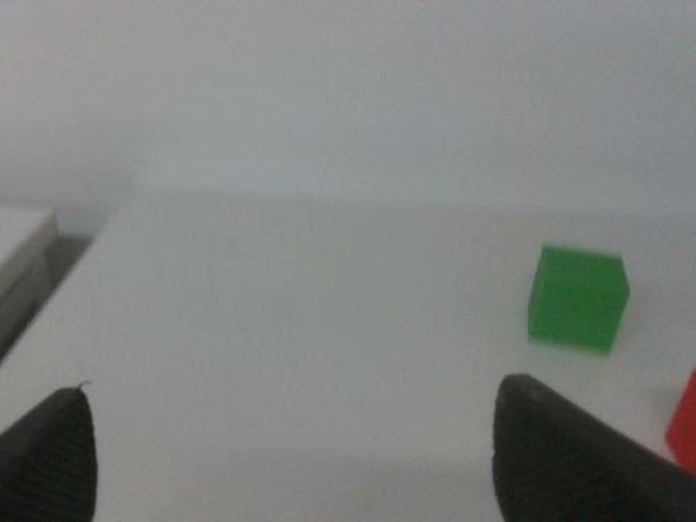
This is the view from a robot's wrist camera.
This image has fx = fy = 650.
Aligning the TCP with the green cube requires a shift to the right.
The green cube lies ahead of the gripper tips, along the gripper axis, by 28.3 cm.
